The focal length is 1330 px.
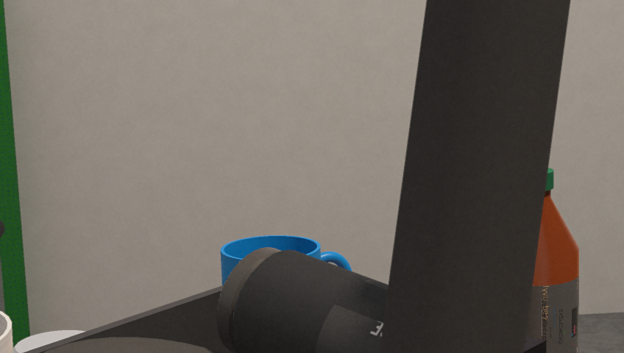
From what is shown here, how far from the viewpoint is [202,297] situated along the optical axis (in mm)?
965

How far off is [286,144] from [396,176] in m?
0.355

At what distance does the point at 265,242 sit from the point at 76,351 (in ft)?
1.338

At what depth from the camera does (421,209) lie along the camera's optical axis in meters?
0.465

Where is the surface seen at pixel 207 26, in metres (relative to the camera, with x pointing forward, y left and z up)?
(3.964, 0.310, 0.446)

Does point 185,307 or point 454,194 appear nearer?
point 454,194

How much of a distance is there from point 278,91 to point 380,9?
391mm

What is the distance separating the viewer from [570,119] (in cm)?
409.9

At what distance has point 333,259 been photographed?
1.210m

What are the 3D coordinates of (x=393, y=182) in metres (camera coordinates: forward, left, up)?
(4.099, -0.250, -0.017)

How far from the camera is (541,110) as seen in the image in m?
0.465

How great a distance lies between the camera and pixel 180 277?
4112 millimetres

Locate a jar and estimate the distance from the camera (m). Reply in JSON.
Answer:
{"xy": [299, 306], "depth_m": 0.826}

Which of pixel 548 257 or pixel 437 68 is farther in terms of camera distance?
pixel 548 257

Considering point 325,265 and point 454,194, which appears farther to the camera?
point 325,265

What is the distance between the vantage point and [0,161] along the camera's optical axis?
3892 millimetres

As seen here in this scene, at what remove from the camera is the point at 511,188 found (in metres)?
0.459

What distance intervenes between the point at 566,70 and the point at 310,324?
11.055 ft
